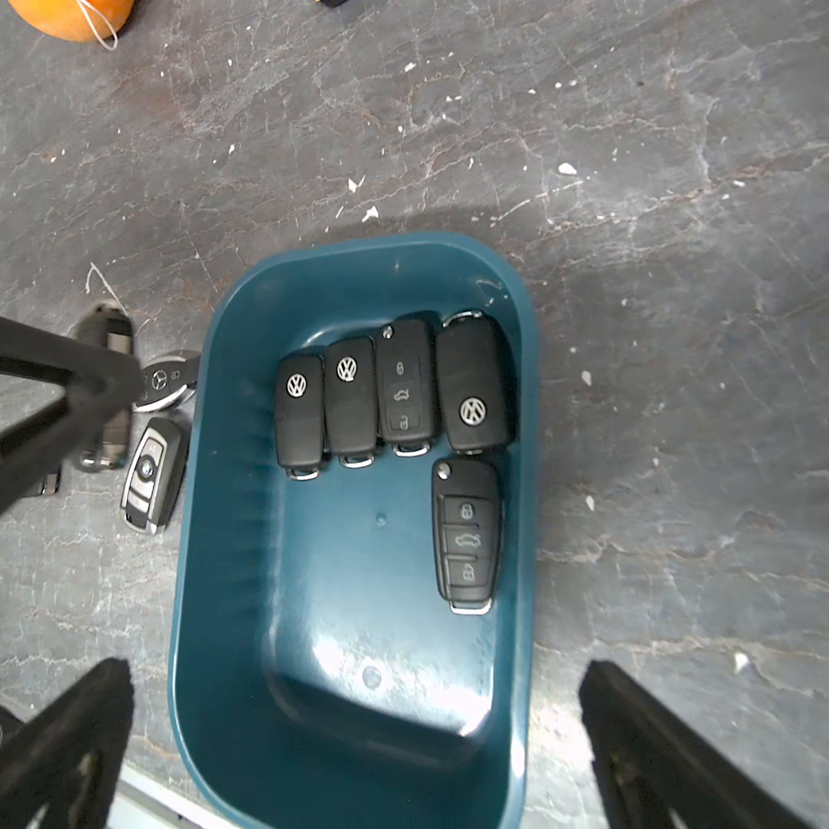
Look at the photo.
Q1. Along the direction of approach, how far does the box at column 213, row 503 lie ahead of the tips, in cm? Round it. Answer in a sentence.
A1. Measured along the approach axis, the fingertips are short of the box at column 213, row 503 by 14 cm.

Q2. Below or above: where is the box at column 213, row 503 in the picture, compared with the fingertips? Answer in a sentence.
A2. The box at column 213, row 503 appears above the fingertips in the picture.

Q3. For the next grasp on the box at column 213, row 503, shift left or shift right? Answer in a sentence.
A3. In this image, the box at column 213, row 503 sits on the gripper's left.

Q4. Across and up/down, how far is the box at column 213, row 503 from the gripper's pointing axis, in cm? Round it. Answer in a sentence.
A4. The sideways and vertical offset from the gripper's axis to the box at column 213, row 503 is 8 cm left and 6 cm down.

